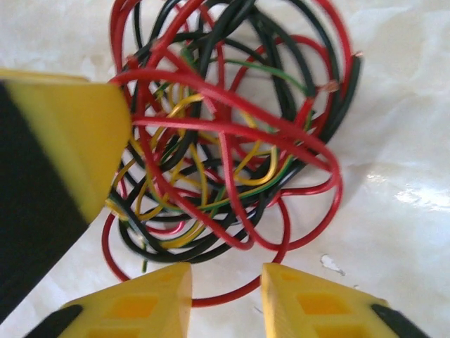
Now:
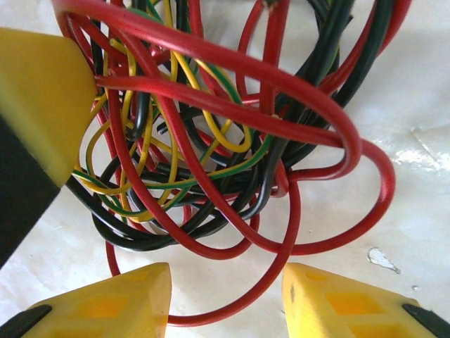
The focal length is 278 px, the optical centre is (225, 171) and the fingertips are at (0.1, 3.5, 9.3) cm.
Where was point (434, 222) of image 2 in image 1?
[367, 235]
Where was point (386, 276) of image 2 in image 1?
[334, 277]
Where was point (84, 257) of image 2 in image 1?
[96, 260]
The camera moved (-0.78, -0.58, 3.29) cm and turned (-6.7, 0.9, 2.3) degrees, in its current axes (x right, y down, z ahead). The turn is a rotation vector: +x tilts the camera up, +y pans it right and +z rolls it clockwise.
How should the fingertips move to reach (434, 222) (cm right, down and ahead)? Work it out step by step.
Same point in image 1: (367, 235)
Lens distortion: small
Corrected for the turn = (367, 235) rotated by (6.7, -0.9, -2.3) degrees = (361, 196)
Parallax in x = 361 - 434 = -73 px
Pixels from centre = 361 - 225 = 136 px
Depth = (focal length * move right - pixels from centre * move ahead) / parallax = (278 * (-0.78) - 136 * 3.29) / (-73) = (-216.84 - 447.44) / (-73) = -664.28 / (-73) = 9.1 cm
Right of the camera ~ 7.0 cm
Down from the camera ~ 1.7 cm
Offset = (right, down, depth) - fingertips = (7.0, 1.7, 9.1) - (0.1, 3.5, 9.3) = (6.9, -1.8, -0.2) cm
If I closed now, would that point be between the fingertips? no
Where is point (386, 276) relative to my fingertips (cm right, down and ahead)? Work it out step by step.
Same point in image 1: (334, 277)
Lens distortion: small
Corrected for the turn = (334, 277) rotated by (6.7, -0.9, -2.3) degrees = (329, 237)
Parallax in x = 329 - 386 = -57 px
Pixels from centre = 329 - 225 = 104 px
Depth = (focal length * move right - pixels from centre * move ahead) / parallax = (278 * (-0.78) - 104 * 3.29) / (-57) = (-216.84 - 342.16) / (-57) = -559 / (-57) = 9.8 cm
Right of the camera = (x - centre x) * depth / focal length = (386 - 225) * 9.8 / 278 = 5.7 cm
Down from the camera = (y - centre y) * depth / focal length = (276 - 171) * 9.8 / 278 = 3.7 cm
Offset = (right, down, depth) - fingertips = (5.7, 3.7, 9.8) - (0.1, 3.5, 9.3) = (5.6, 0.2, 0.5) cm
If I closed now, would that point be between the fingertips? no
